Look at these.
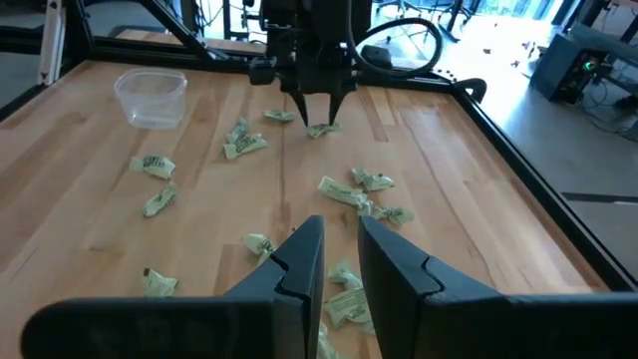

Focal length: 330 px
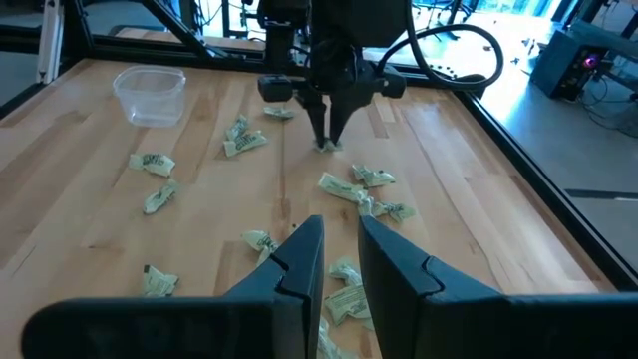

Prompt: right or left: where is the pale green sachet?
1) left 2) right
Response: 1

